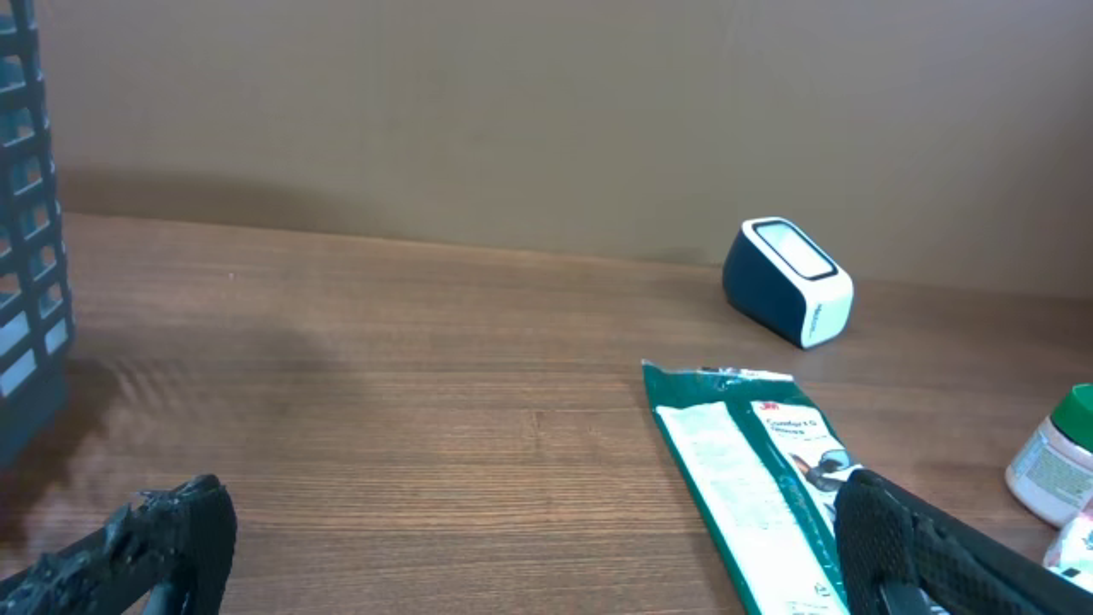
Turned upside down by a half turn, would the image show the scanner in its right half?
No.
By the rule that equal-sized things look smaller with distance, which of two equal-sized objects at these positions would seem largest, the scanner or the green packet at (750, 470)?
The green packet.
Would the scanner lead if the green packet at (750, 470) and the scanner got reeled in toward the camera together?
No.
